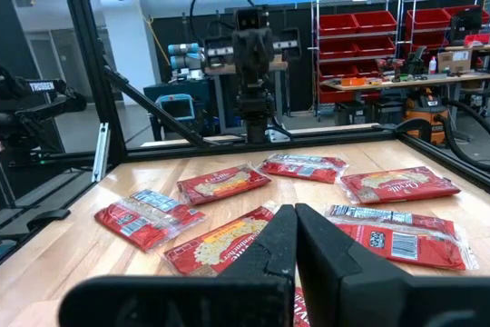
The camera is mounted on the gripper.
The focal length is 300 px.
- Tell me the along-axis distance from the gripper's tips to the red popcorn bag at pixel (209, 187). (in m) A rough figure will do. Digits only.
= 0.38
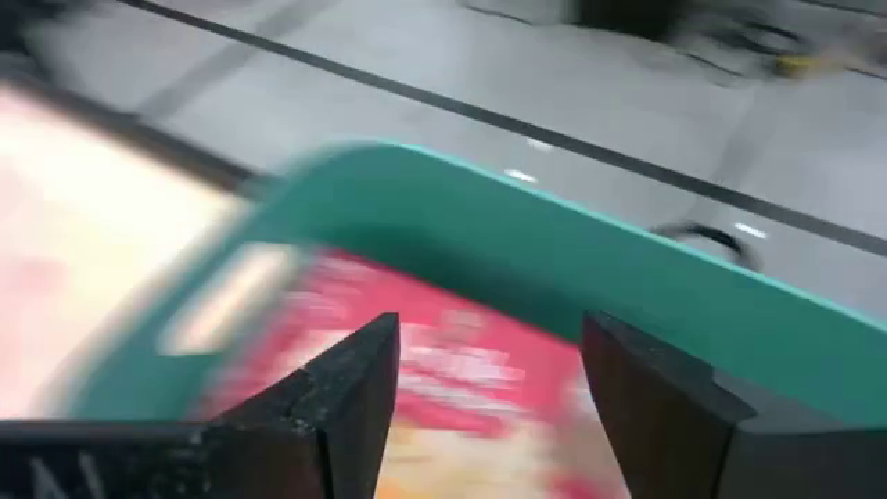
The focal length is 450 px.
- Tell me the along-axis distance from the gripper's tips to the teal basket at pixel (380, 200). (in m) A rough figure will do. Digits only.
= 0.12
